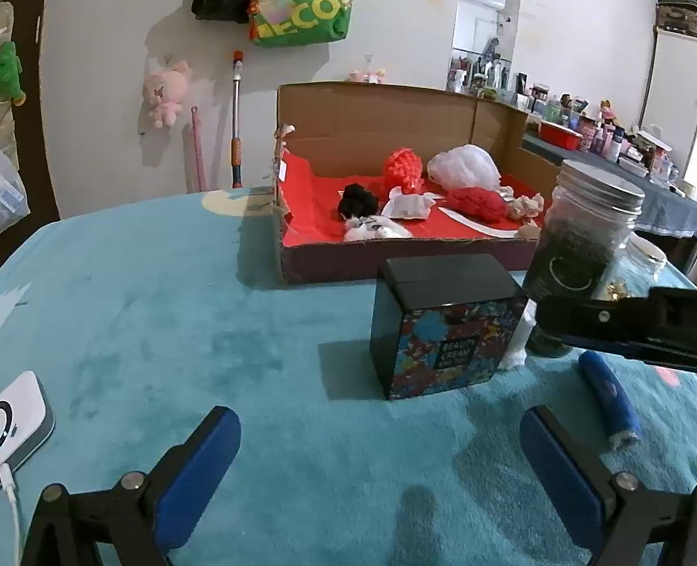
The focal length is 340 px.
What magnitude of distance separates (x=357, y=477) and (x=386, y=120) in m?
0.433

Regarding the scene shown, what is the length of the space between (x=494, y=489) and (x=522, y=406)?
5.8 cm

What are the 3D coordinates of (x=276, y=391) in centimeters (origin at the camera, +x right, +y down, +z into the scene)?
(-4.0, 5.8, 17.7)

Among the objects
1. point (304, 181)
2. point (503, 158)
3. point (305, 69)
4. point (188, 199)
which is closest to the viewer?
point (304, 181)

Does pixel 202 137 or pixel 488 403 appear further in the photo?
pixel 202 137

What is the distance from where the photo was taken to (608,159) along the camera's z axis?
1.063 meters

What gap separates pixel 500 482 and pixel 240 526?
12.3 cm

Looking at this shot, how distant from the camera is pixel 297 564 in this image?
10.1 cm

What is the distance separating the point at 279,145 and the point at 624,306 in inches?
14.08

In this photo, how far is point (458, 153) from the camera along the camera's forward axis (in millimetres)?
421

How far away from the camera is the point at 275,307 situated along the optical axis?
9.27 inches

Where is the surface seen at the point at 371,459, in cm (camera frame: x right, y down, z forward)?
(1.0, 8.3, 14.5)

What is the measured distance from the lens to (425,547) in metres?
0.107

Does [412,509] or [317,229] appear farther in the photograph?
[317,229]

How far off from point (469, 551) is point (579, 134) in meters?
1.317

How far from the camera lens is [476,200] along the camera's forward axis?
36.5 cm

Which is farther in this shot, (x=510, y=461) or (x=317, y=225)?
(x=317, y=225)

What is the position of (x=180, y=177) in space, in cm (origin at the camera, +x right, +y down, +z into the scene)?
(-68.9, -43.9, 122.3)

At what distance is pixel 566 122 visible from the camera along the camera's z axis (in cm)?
115.1

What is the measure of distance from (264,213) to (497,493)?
0.344m

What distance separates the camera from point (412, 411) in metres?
0.169

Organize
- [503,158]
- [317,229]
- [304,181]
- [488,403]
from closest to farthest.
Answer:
[488,403]
[317,229]
[304,181]
[503,158]

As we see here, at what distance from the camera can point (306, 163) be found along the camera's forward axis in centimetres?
43.6
